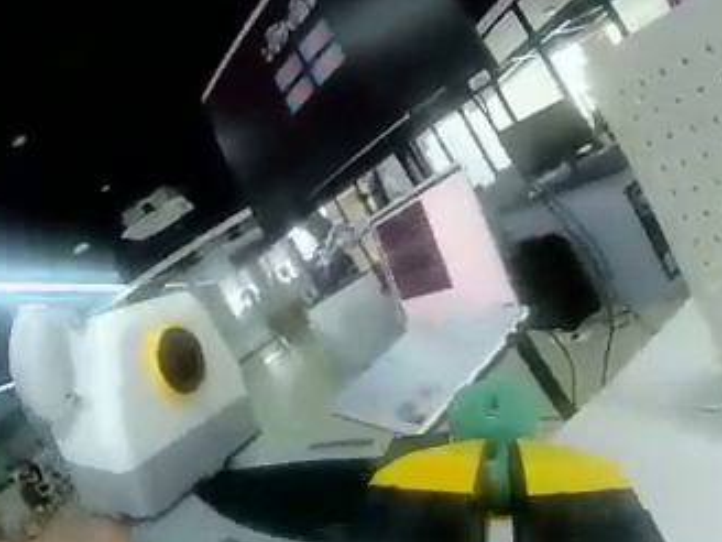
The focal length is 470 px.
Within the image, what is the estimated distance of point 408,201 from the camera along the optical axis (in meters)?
0.80

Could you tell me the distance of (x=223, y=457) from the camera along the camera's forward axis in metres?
0.16

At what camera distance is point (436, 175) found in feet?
2.35

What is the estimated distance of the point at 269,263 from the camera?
6.41 meters

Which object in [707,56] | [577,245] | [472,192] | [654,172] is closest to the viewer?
[707,56]

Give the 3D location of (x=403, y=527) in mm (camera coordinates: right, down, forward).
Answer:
(4, 43, 69)

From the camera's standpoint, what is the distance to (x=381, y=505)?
0.250 feet

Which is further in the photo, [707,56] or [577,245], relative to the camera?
[577,245]

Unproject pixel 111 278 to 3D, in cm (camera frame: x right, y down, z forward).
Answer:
(-317.4, 17.6, 523.8)

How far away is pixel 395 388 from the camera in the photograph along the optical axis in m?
0.73

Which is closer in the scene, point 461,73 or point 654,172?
point 654,172

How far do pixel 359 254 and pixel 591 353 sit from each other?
115.31 inches

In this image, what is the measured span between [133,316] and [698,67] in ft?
1.20

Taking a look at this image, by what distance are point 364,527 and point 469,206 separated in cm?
63.5

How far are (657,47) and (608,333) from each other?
8.112ft

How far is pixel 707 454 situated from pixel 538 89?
491.5cm

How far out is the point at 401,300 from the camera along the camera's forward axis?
3.051ft

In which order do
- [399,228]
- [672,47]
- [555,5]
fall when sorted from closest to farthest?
[672,47] < [399,228] < [555,5]

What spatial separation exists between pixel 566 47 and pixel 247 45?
4.11 m

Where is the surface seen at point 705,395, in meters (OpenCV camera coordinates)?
(0.357, 0.149, 0.390)

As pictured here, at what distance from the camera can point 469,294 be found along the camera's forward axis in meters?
0.73

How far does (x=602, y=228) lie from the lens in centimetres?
240.7

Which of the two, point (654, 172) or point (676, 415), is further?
point (676, 415)
